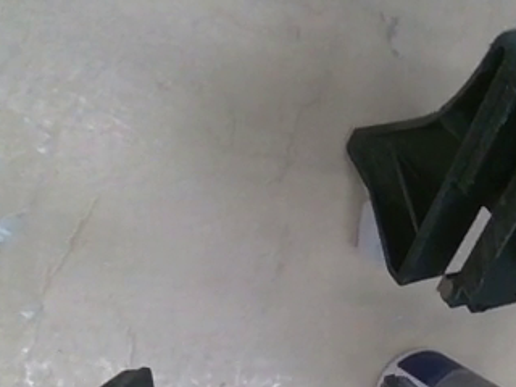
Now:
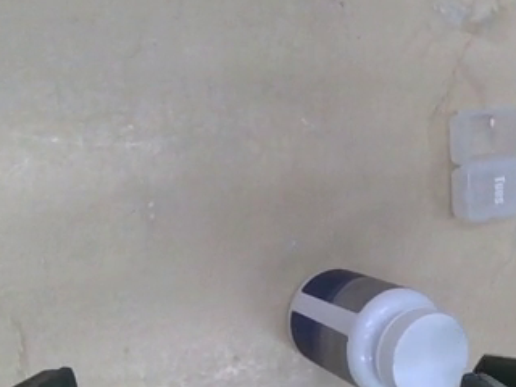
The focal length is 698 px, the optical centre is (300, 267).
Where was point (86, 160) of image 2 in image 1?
[239, 194]
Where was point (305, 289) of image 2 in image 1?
[402, 364]
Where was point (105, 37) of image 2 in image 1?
[290, 83]
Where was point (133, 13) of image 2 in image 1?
[321, 66]
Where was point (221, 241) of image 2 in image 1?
[337, 299]
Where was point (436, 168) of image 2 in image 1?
out of view
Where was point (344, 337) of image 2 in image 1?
out of view
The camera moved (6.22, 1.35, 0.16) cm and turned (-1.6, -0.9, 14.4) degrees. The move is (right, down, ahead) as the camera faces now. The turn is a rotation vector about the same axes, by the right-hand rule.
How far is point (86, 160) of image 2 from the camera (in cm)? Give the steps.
In image 1: (239, 194)
Lens distortion: small
Corrected for the turn = (239, 194) rotated by (1.6, 0.9, -14.4) degrees = (231, 191)
Disparity in x = 231 - 86 = 145 px
Pixels from centre = 231 - 300 = -69 px
Depth = (focal length · move right - pixels from centre · move ahead) / disparity = (698 · 6.22 - (-69) · 0.16) / 145 = (4341.56 - (-11.04)) / 145 = 4352.6 / 145 = 30.0 cm
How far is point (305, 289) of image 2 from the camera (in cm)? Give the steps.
In image 1: (402, 364)
Lens distortion: small
Corrected for the turn = (402, 364) rotated by (1.6, 0.9, -14.4) degrees = (431, 315)
Disparity in x = 431 - 305 = 126 px
Pixels from centre = 431 - 300 = 131 px
Depth = (focal length · move right - pixels from centre · move ahead) / disparity = (698 · 6.22 - 131 · 0.16) / 126 = (4341.56 - 20.96) / 126 = 4320.6 / 126 = 34.3 cm
